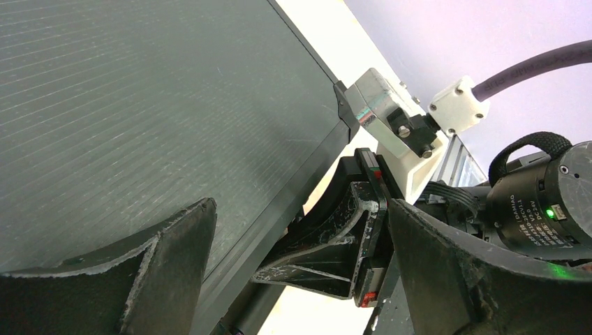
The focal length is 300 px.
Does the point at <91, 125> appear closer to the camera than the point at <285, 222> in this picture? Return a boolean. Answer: true
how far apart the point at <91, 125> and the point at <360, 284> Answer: 18.0 centimeters
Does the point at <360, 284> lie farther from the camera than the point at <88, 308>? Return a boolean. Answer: true
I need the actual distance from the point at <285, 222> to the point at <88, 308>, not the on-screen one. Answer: 12.5 centimeters
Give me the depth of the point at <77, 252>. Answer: 11.4 centimeters
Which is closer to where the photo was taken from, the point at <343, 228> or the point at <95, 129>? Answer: the point at <95, 129>
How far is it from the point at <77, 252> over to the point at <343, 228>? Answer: 13.1 centimeters
